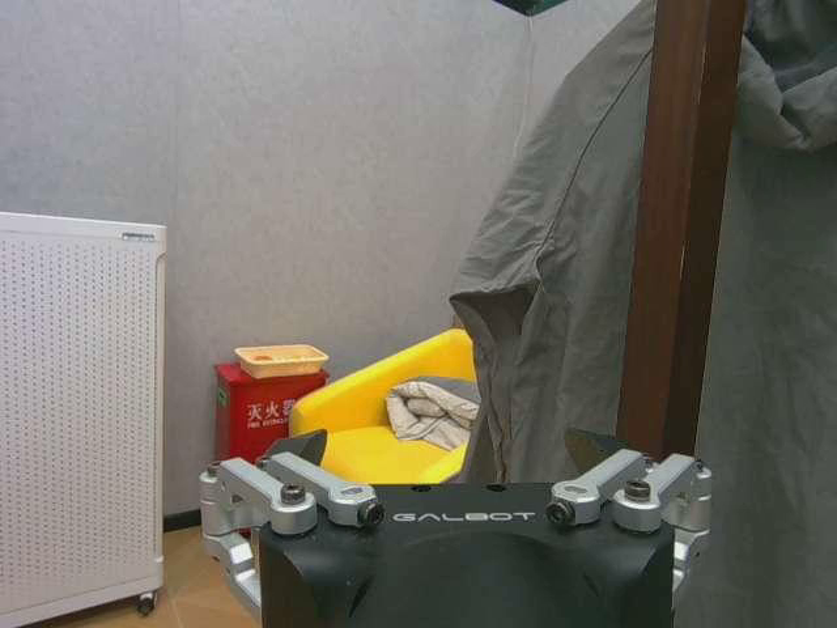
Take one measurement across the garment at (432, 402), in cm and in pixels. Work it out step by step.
Physical size ≈ 21.9 cm
Edge pixels: (424, 439), (438, 377)
Apparent size = sqrt((438 - 424)^2 + (439 - 377)^2) = 64 px
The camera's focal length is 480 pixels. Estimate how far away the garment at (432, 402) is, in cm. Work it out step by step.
Distance from the camera = focal length * physical size / apparent size = 480 * 21.9 / 64 = 164.2 cm
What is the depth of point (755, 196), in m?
0.447
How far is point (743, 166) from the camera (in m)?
0.453
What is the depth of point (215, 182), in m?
1.468
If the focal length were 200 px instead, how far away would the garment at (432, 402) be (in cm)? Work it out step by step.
Distance from the camera = focal length * physical size / apparent size = 200 * 21.9 / 64 = 68.4 cm
